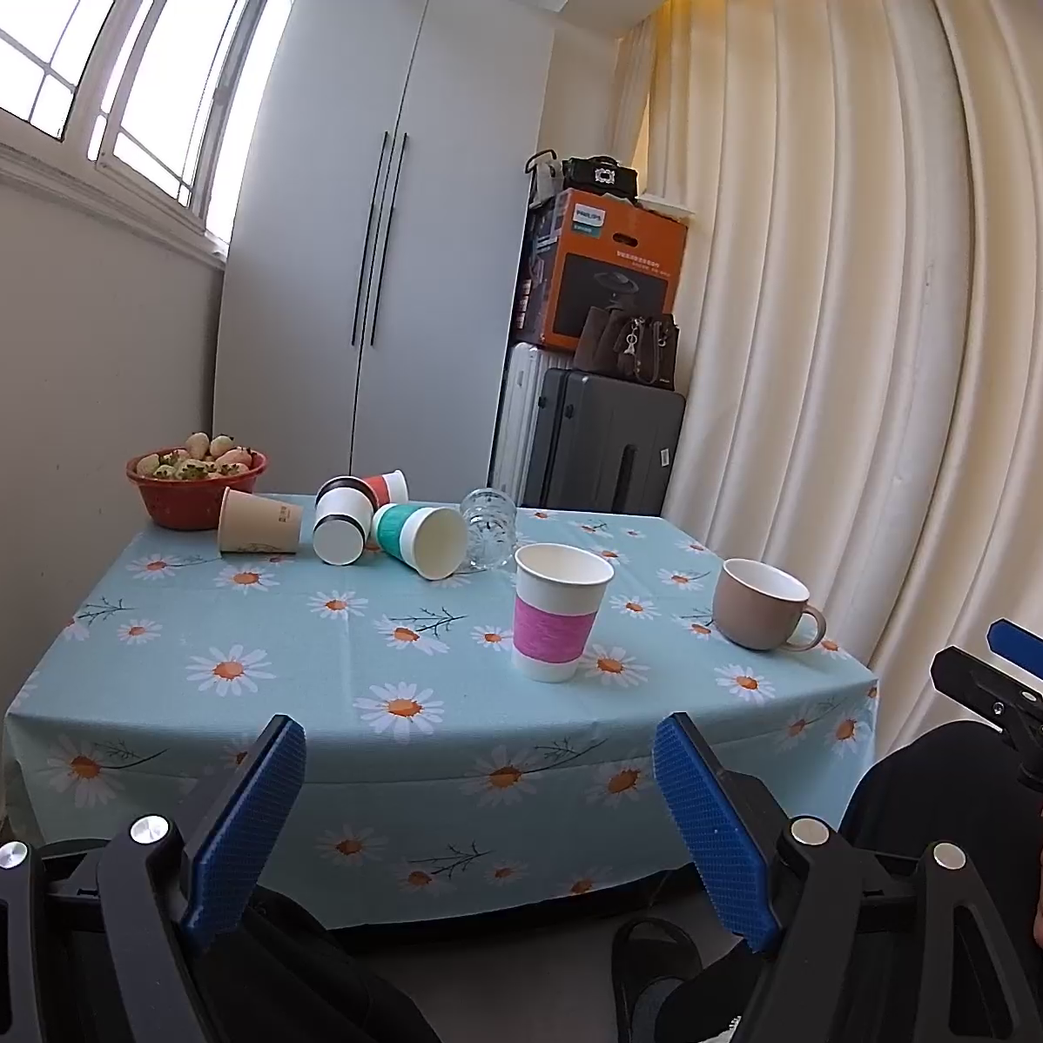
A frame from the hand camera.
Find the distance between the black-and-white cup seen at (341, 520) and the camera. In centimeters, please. 52.5
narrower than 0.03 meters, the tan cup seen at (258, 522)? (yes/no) no
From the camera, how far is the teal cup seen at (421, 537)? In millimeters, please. 521
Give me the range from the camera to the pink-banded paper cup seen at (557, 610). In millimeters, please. 375
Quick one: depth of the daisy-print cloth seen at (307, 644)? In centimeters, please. 40.4
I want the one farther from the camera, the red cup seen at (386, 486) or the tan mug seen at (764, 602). red cup
